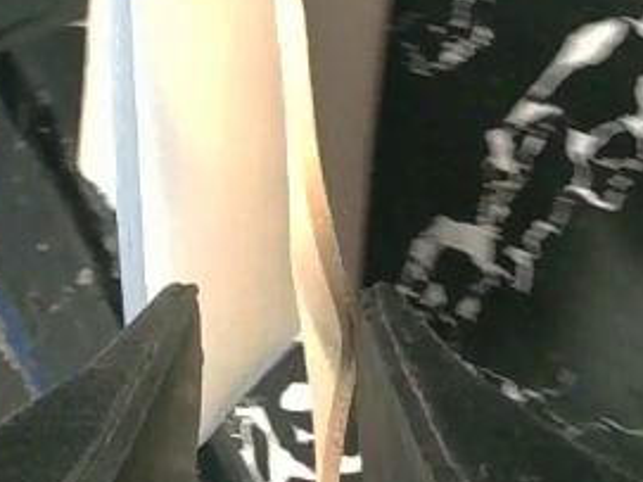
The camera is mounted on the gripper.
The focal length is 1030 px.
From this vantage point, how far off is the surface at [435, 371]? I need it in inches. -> Looks like 4.2 inches.
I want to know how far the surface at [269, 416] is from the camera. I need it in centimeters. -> It's 26.8 centimeters away.
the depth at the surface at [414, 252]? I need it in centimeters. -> Estimated at 21.5 centimeters.
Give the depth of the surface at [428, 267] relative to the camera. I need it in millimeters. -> Roughly 214 millimeters.
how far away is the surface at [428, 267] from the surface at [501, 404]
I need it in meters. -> Best guess: 0.115 meters.
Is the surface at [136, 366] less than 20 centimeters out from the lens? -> Yes.
